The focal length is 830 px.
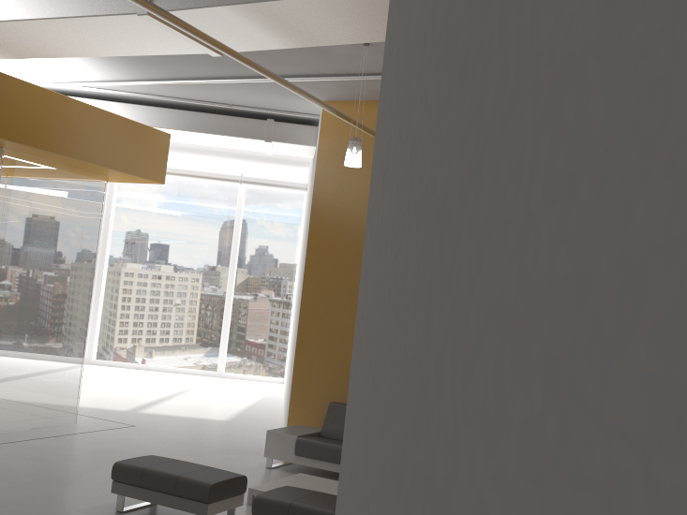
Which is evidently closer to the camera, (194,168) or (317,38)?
(317,38)

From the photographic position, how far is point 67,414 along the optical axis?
1074cm

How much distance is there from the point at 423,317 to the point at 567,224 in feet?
2.17

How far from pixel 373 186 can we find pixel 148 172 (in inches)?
357

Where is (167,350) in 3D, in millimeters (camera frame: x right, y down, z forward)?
(-3881, 2051, 18374)

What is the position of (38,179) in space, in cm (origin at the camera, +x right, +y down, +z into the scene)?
(-367, -94, 1002)

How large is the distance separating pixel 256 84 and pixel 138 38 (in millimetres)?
3170

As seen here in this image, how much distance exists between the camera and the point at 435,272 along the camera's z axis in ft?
4.15

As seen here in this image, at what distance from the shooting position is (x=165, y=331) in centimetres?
1839

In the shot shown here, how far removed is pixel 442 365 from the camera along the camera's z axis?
3.72 ft

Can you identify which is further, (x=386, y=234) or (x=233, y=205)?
(x=233, y=205)

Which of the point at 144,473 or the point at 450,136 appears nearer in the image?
the point at 450,136

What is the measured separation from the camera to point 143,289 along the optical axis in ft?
60.4

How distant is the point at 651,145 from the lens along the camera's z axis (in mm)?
535

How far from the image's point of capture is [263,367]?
18506 mm

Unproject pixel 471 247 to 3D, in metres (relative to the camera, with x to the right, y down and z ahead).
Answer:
(0.16, -0.01, 1.03)

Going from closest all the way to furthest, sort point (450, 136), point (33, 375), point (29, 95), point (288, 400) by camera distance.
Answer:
point (450, 136) < point (29, 95) < point (33, 375) < point (288, 400)

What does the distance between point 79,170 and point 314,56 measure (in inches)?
146

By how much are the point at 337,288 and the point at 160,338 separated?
9.04m

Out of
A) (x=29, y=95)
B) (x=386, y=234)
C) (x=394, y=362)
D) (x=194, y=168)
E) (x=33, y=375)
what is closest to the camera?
(x=394, y=362)

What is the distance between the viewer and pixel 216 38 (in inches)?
272

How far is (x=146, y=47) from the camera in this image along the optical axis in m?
7.39

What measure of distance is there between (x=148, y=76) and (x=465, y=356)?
10.0 m
